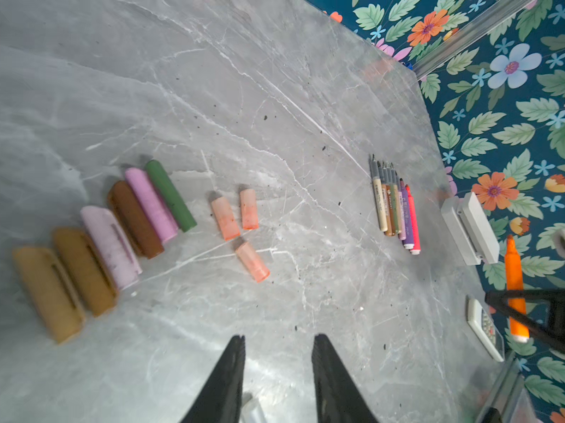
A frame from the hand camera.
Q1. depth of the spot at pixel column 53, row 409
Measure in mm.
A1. That's 135 millimeters.

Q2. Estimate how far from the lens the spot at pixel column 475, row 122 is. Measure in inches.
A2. 24.2 inches or so.

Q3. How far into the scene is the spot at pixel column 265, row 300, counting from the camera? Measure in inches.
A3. Its depth is about 9.1 inches.

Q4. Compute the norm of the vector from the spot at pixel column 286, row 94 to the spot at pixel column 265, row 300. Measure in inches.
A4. It comes to 9.8 inches.

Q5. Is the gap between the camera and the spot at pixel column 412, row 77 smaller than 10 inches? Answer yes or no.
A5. No.

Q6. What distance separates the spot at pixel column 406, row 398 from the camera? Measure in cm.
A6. The camera is 31.4 centimeters from the spot at pixel column 406, row 398.

